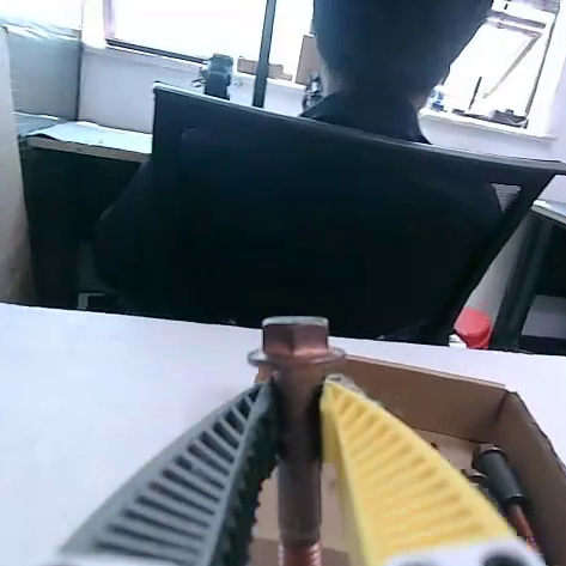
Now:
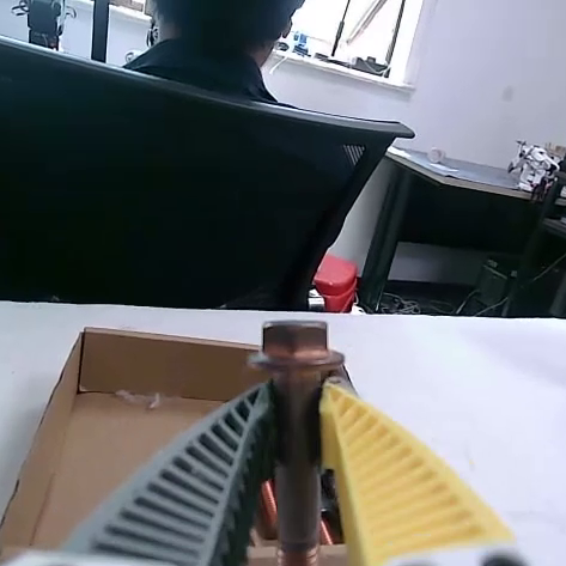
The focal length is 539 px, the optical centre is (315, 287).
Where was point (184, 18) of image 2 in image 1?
[350, 73]
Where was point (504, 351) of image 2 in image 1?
out of view
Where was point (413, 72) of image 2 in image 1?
[554, 122]
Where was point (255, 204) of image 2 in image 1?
[407, 242]
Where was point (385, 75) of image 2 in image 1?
[524, 126]
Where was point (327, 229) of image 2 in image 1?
[475, 270]
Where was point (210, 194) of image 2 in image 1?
[364, 232]
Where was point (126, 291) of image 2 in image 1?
hidden
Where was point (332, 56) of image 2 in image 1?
[468, 111]
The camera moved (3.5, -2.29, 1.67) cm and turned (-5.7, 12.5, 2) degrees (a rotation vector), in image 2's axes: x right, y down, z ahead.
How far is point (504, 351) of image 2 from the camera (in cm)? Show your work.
Match in image 1: out of view, so can't triangulate
Estimated depth ≈ 55.7 cm
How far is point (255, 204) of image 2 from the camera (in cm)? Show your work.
Match in image 1: (407, 242)
Lens distortion: small
Corrected for the turn = (407, 242) rotated by (5.7, -12.5, -2) degrees = (286, 187)
Parallax in x = 286 − 255 = 31 px
Pixels from centre = 286 − 315 = -29 px
Depth = (focal length × move right − pixels from centre × move ahead) / parallax = (539 × 3.5 − (-29) × 1.67) / 31 = (1886.5 − (-48.43)) / 31 = 1934.93 / 31 = 62.4 cm
